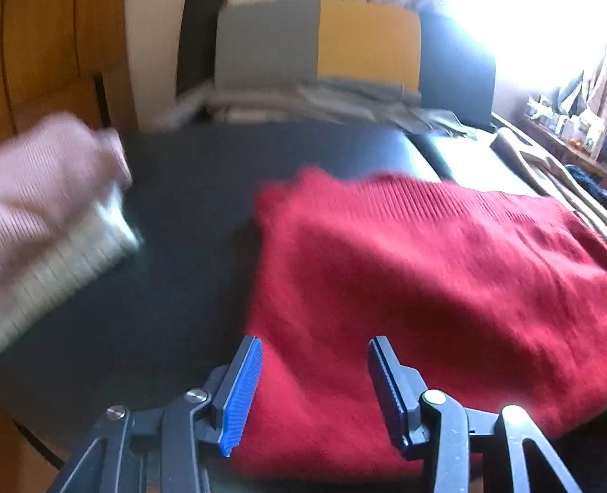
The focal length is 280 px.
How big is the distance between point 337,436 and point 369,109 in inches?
34.80

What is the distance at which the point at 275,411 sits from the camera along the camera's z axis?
0.398ft

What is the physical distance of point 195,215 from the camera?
0.950 ft

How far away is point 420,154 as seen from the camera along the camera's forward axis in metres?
0.424

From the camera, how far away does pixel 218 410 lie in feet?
0.222

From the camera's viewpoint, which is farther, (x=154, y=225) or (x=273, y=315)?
(x=154, y=225)

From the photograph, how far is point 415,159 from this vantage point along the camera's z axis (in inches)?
15.94

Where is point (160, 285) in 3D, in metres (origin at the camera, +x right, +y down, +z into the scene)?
(-0.124, 0.032, 0.220)

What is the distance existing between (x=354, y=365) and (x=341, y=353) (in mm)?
10

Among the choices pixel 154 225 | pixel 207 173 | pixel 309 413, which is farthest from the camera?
pixel 207 173

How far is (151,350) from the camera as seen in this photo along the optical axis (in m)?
0.176

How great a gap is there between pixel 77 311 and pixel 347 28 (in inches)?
43.72

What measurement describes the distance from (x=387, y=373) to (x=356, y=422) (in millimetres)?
60

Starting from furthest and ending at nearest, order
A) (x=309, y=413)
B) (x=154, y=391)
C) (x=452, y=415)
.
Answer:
(x=154, y=391) → (x=309, y=413) → (x=452, y=415)

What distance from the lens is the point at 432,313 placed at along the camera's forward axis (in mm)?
154

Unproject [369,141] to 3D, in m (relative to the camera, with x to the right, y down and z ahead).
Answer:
(0.109, -0.177, 0.442)

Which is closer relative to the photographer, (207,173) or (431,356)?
(431,356)

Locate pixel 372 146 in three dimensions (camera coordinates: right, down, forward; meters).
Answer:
(0.110, -0.163, 0.427)

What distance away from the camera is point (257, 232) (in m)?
0.267

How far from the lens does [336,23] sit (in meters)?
0.790

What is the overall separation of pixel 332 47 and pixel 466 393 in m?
1.079

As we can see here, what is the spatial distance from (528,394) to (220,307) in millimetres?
226

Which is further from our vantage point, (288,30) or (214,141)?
(288,30)
